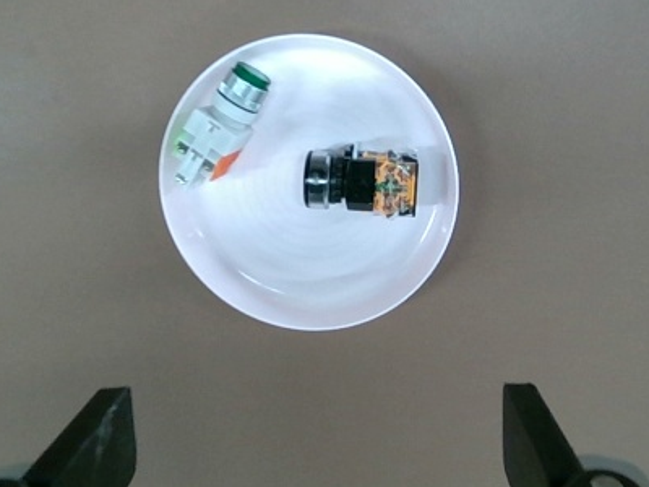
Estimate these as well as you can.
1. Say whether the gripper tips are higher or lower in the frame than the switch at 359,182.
Lower.
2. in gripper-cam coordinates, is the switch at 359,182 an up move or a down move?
Up.
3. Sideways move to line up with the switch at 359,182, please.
Right by 1.3 centimetres.
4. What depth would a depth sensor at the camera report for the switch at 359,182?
36.7 centimetres.
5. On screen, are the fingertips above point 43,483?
Yes.
